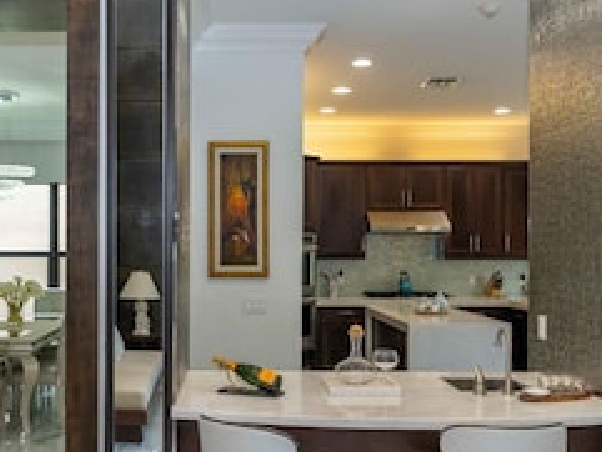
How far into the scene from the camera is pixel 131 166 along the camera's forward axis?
277 centimetres

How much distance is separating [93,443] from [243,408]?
1.92 ft

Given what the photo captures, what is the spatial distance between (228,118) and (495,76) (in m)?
2.33

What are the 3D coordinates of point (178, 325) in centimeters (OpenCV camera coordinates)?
(-47, 38, 291)

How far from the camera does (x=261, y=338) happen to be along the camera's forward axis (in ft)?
17.6

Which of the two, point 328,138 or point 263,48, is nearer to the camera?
point 263,48

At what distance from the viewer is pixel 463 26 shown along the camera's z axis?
5.03 meters

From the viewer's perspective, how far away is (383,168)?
26.8 ft

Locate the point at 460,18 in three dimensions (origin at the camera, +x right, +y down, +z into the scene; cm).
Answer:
(92, -122, 486)

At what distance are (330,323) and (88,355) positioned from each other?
4868 millimetres

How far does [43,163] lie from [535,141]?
5.91 meters

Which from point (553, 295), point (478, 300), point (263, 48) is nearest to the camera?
point (553, 295)

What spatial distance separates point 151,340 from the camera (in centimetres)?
274

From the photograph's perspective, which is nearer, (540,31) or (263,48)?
(540,31)

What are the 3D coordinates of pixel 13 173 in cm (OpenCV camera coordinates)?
(-242, -44, 636)

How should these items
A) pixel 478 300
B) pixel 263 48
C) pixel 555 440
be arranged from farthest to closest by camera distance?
pixel 478 300
pixel 263 48
pixel 555 440

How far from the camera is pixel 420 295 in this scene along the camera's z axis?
8.31 meters

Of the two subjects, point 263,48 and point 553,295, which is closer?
point 553,295

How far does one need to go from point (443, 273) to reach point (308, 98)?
251 cm

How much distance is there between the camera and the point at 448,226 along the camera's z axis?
26.4 ft

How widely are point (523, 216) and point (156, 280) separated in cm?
621

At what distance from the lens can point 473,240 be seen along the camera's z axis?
8.27 metres

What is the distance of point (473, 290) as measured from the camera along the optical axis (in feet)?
27.9
